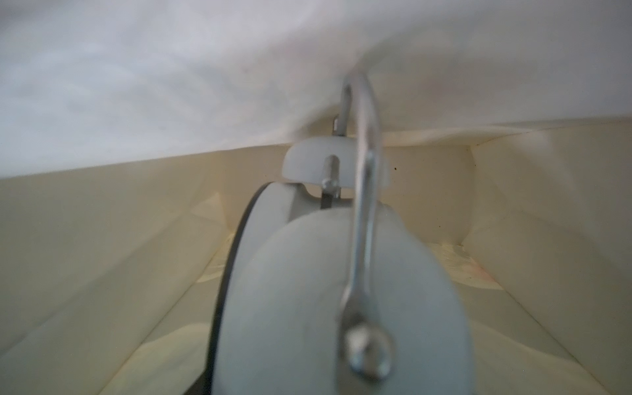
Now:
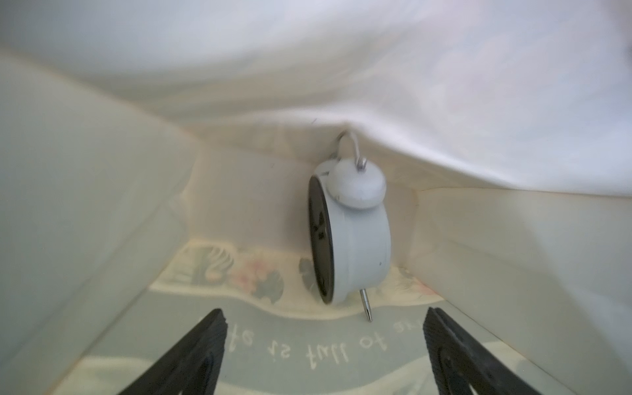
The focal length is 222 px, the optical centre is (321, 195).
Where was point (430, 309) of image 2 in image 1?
moved
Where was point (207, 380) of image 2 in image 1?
on the gripper
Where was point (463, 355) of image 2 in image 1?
on the gripper
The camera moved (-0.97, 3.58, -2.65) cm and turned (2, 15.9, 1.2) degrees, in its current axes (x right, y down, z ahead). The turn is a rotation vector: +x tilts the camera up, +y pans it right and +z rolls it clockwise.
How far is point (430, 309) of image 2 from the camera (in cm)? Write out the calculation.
Match in image 1: it moved, so can't triangulate
Depth ~ 9.6 cm
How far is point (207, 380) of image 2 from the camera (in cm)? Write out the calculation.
Match in image 1: it moves with the camera, so can't triangulate
Depth ~ 8.4 cm
